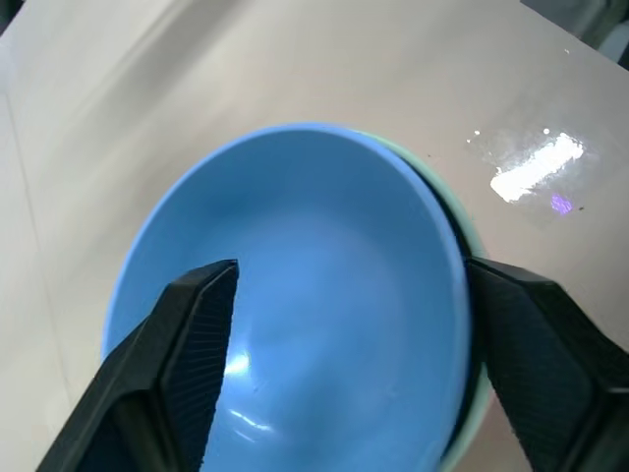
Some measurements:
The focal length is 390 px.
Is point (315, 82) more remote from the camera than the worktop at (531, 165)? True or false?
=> True.
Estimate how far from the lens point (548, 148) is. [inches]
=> The depth is 7 in.
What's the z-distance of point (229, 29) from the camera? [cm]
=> 32 cm from the camera.
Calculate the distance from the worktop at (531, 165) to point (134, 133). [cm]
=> Somewhere around 32 cm.
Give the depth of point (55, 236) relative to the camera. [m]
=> Close to 0.37 m.
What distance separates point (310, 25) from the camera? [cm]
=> 28 cm, roughly.
